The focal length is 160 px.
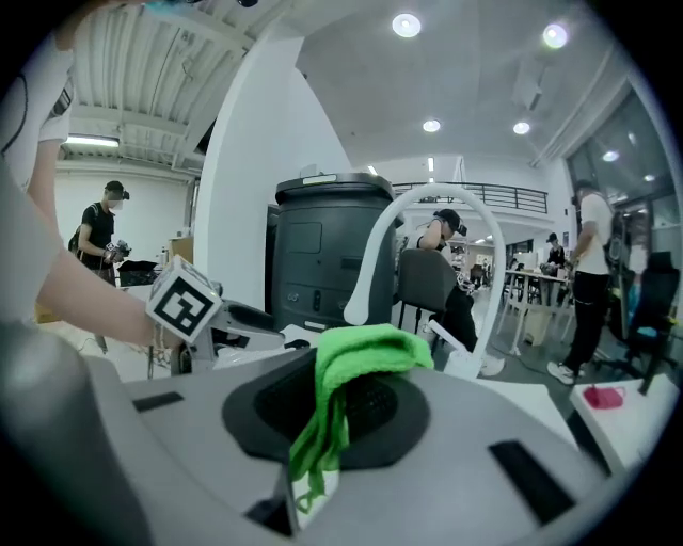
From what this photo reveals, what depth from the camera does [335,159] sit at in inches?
94.92

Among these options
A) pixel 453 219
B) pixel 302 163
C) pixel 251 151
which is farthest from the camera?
pixel 302 163

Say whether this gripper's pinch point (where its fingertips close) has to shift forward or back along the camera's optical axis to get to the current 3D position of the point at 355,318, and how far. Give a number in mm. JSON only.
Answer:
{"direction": "forward", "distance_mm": 80}

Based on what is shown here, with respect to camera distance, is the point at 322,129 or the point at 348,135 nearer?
the point at 322,129

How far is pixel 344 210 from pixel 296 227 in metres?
0.208

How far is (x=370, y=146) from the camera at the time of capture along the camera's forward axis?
450.2 cm

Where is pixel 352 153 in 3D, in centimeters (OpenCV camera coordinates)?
(65.1, -422.7, 493.7)

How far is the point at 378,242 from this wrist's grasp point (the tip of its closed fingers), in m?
0.122

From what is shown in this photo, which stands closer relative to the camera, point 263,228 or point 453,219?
point 263,228

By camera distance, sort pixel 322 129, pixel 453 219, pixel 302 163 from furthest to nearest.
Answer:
pixel 322 129 > pixel 302 163 > pixel 453 219

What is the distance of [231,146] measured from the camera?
16.94 inches

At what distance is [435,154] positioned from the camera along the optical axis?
13.679ft

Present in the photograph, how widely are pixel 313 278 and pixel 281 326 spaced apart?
0.947 ft

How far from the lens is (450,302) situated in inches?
36.99

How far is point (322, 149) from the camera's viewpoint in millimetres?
2082

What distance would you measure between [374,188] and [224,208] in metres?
0.523

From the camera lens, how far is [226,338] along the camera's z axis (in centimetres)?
18.7

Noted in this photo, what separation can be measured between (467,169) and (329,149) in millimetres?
4834

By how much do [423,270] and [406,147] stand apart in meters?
5.482

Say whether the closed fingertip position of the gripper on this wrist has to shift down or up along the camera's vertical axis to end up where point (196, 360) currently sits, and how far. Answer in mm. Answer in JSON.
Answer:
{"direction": "down", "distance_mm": 67}

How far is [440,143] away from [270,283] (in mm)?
6153

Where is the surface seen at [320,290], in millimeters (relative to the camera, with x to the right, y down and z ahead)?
(-53, 72, 622)

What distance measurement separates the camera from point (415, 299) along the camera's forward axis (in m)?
1.063

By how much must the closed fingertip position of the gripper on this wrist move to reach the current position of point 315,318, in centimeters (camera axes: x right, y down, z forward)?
(-7.0, 13.5, 53.0)

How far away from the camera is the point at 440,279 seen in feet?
3.064

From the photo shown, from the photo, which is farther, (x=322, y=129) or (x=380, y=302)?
(x=322, y=129)

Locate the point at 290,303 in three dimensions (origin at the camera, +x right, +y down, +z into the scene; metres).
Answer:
(-0.187, 0.135, 0.674)
